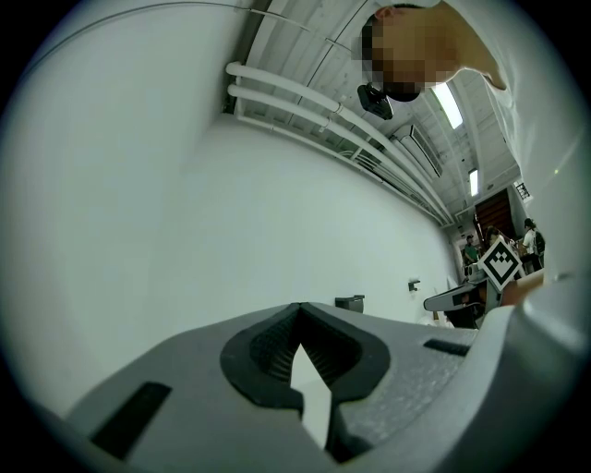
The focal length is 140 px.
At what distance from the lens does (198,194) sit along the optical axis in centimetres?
71.2

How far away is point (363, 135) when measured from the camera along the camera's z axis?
155.0 cm

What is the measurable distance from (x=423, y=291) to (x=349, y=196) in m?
1.744

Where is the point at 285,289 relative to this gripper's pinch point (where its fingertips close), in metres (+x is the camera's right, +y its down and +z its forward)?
(-0.075, 0.250, 0.644)

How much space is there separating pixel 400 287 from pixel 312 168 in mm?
1544

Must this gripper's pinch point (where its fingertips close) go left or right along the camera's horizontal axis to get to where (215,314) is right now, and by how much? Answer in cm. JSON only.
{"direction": "left", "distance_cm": 39.7}

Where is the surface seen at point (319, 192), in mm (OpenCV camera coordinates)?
(184, -372, 1175)

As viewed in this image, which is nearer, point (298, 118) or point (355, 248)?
point (355, 248)

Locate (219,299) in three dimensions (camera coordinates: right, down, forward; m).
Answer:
(-0.378, 0.310, 0.590)

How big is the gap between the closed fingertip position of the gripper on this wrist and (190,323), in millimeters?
720

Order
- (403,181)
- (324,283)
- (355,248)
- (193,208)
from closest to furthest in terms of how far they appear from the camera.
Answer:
(193,208), (324,283), (355,248), (403,181)

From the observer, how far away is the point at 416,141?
1292 mm

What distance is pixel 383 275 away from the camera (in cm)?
118.4

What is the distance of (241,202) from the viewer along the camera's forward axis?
2.705ft

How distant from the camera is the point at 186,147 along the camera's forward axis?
2.210 ft

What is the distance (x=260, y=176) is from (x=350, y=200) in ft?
2.941

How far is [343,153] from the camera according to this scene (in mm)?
1552

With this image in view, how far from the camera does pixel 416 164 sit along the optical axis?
63.86 inches

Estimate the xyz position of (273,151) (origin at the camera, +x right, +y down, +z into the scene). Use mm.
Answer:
(-214, -756, 1132)

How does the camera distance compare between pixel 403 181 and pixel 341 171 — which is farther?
pixel 403 181

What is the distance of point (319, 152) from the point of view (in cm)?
145.7

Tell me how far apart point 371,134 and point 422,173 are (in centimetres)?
136.9

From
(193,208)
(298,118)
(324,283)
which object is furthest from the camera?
(298,118)

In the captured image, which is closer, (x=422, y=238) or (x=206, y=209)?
(x=206, y=209)

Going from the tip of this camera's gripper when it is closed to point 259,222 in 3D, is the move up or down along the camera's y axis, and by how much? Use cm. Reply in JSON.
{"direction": "up", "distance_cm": 13.5}

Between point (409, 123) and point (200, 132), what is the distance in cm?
243.3

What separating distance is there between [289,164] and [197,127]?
783 mm
